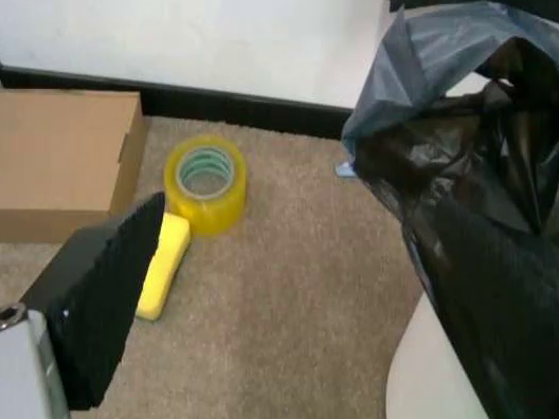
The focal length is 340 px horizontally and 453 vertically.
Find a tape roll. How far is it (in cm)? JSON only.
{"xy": [212, 208], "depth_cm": 47.5}
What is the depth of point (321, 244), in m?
0.50
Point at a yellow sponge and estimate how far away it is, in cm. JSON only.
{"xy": [174, 234], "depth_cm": 45.7}
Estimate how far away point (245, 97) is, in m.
0.58
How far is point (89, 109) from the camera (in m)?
0.53
